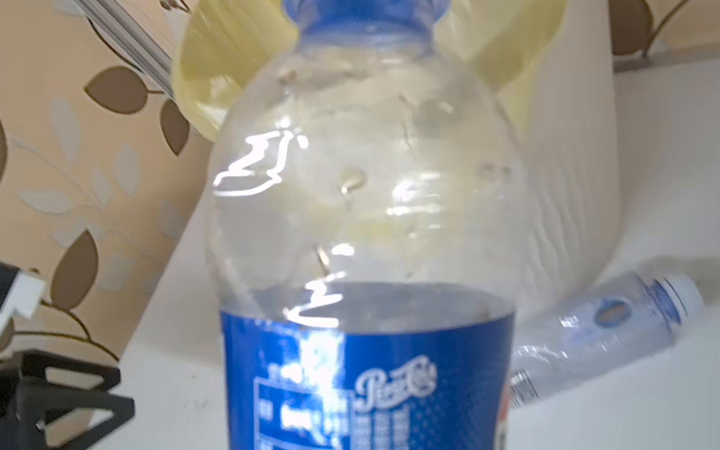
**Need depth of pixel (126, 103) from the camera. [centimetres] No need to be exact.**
About 77 centimeters.

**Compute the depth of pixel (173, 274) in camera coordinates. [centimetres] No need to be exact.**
About 73 centimeters.

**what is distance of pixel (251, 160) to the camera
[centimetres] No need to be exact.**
About 9 centimeters.

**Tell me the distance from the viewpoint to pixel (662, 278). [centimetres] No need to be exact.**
About 36 centimeters.

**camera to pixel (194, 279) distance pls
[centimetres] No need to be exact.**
About 70 centimeters.

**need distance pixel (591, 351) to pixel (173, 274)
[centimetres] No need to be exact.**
About 59 centimeters.

